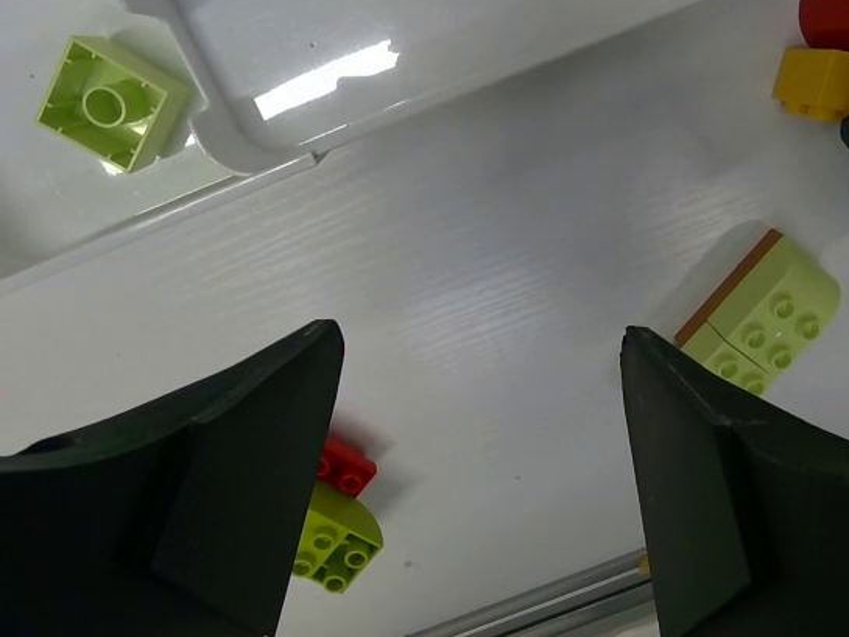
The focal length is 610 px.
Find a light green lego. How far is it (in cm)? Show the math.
Position in the image: (112, 103)
Edge pixels: (85, 149), (137, 58)
Apparent size = √((137 - 85)² + (149 - 58)²) = 105 px
Physical size ≈ 3.4 cm
Depth = focal length × physical size / apparent size = 610 × 3.4 / 105 = 19.8 cm
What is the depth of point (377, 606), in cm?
31.2
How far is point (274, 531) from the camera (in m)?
0.106
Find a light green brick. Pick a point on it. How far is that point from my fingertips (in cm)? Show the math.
Where the fingertips would meet: at (473, 337), depth ≈ 14.9 cm
Light green brick: at (781, 309), depth ≈ 24.1 cm
Ahead = object depth - fingertip depth = 24.1 - 14.9 = 9.2 cm
Right of the fingertips ≈ 11.8 cm
Down from the fingertips ≈ -0.1 cm
Total distance = √(ahead² + right² + down²) = √(9.2² + 11.8² + (-0.1)²) = 15.0 cm
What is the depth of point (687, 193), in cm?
25.0
